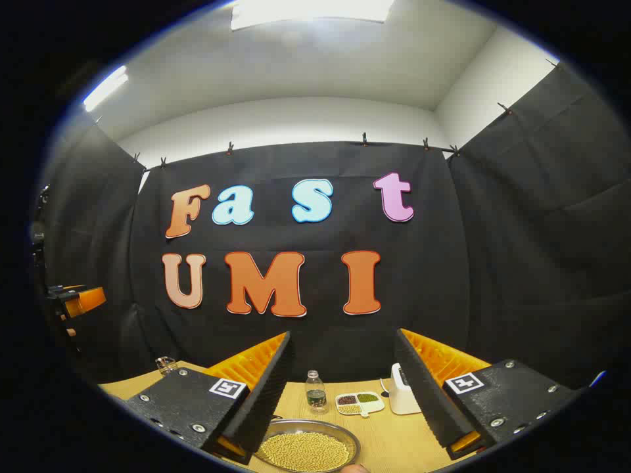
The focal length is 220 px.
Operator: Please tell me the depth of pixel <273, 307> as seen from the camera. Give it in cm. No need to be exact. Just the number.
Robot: 82
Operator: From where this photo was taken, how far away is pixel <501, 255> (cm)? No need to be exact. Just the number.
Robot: 65
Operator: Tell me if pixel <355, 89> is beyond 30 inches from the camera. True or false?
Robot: True
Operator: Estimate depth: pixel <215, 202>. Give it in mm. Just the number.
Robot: 955
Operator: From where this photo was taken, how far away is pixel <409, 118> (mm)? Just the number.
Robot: 2030
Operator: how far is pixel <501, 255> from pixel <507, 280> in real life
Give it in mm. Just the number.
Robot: 139
